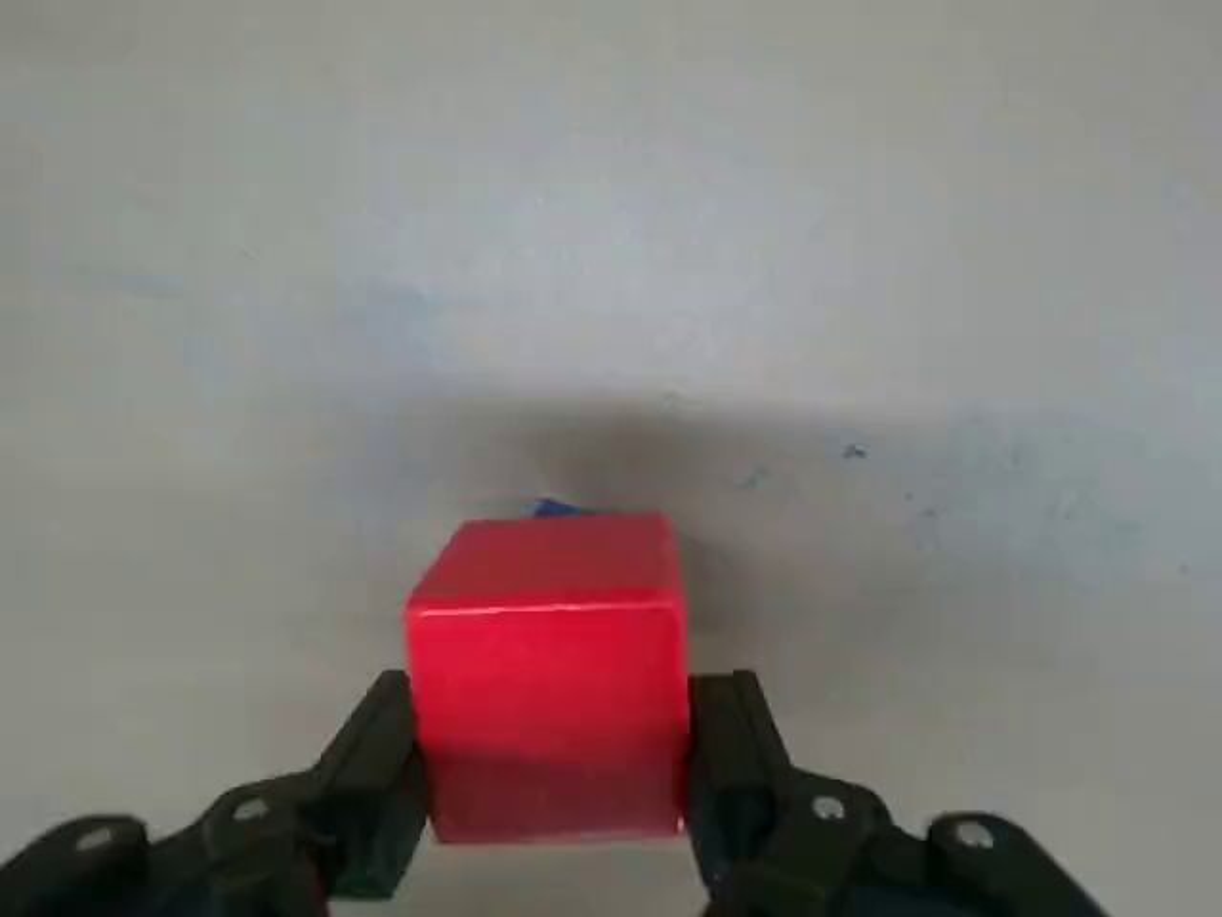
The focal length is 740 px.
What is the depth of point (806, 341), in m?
0.233
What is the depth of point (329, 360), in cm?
23.5
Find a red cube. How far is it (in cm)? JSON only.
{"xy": [545, 621], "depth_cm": 11.5}
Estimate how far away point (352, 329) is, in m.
0.234
